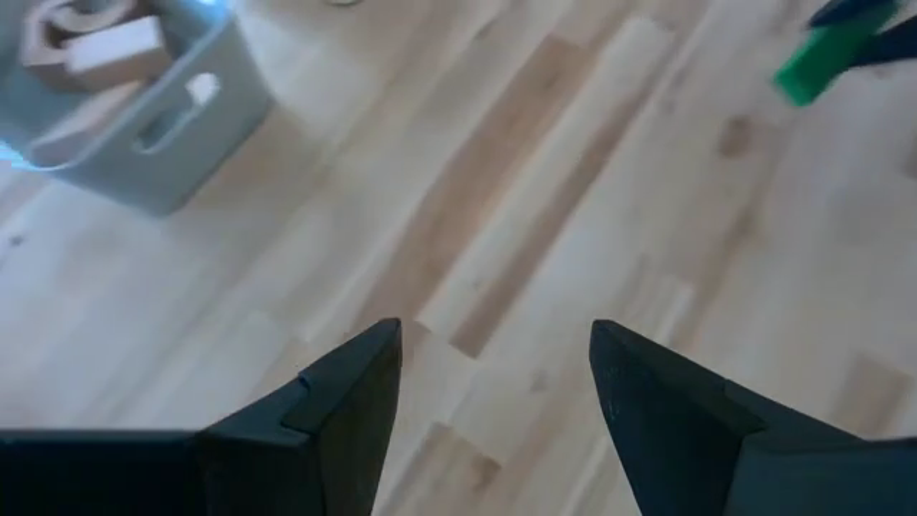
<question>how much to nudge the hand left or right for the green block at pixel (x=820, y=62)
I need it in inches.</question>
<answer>Right by 7.4 inches.</answer>
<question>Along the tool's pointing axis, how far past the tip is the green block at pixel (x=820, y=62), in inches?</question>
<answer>7.1 inches.</answer>
